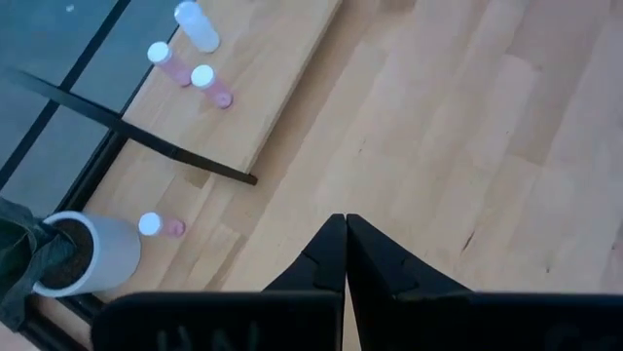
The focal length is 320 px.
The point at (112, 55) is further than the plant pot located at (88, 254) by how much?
1283 mm

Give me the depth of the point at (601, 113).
386 mm

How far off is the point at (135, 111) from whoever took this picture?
425 mm

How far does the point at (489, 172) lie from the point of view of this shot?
388 mm

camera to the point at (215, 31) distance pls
420 mm

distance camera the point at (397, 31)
451 mm

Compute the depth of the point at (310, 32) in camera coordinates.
418 mm

